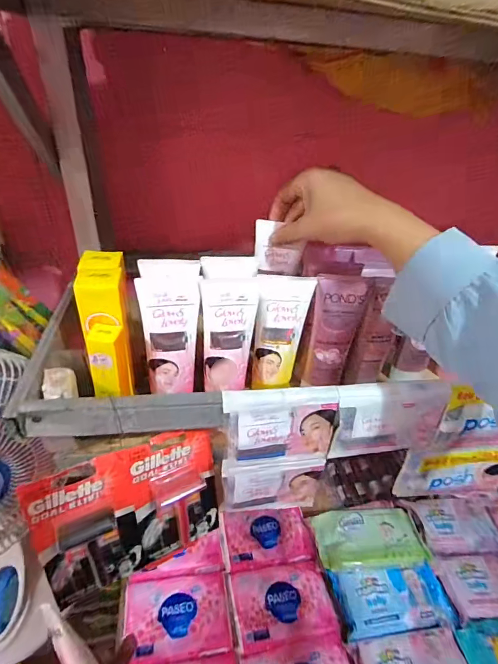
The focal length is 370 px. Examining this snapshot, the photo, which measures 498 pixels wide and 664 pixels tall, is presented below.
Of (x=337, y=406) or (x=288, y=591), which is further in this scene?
(x=288, y=591)

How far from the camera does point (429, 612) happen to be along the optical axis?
587 mm

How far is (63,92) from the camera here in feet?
1.271

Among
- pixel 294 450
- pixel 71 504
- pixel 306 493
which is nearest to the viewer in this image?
pixel 71 504

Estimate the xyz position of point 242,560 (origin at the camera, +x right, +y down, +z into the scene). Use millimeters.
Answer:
(-12, 393, 642)

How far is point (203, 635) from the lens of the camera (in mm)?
556

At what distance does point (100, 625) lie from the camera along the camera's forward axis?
841mm

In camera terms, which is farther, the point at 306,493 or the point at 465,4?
the point at 306,493

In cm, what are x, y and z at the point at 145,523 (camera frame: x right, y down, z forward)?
(-10.4, 19.1, 37.3)

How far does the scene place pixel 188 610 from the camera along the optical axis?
1.893ft

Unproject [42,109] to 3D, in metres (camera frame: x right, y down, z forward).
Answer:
(-0.216, -0.232, 0.390)

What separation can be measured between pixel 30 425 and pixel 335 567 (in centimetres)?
53.6

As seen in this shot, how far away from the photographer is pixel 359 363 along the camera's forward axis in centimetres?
44.6

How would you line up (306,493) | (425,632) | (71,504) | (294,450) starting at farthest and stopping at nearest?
(425,632), (306,493), (294,450), (71,504)

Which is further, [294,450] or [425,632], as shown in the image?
[425,632]

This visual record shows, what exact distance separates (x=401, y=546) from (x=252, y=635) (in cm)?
28.0

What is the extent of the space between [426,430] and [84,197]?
467mm

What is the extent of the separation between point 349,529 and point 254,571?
7.04 inches

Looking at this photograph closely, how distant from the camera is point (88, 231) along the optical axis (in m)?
0.469

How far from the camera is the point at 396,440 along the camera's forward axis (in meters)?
0.385

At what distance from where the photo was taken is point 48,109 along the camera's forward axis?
1.286 ft

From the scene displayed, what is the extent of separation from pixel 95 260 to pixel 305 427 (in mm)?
263

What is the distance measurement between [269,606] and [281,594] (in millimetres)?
26
